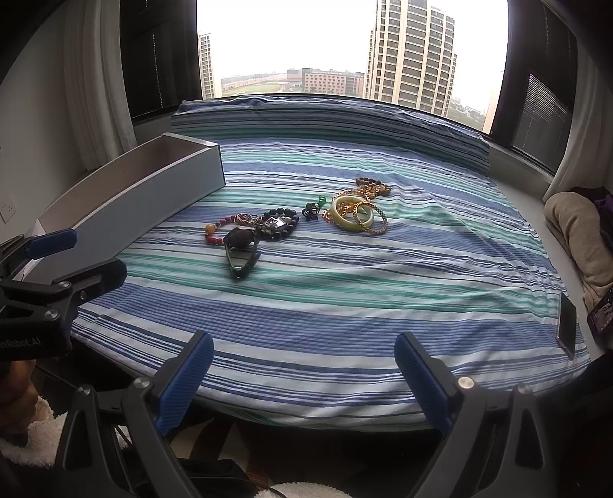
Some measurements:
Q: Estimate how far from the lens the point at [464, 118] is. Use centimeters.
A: 67.0 centimeters
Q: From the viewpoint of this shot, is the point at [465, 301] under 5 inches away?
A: No
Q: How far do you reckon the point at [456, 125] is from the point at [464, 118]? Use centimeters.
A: 12.5 centimeters
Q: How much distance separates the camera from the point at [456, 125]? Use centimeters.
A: 63.8 centimeters
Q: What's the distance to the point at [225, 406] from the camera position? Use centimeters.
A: 21.1 centimeters
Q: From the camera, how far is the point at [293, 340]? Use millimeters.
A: 257 millimeters
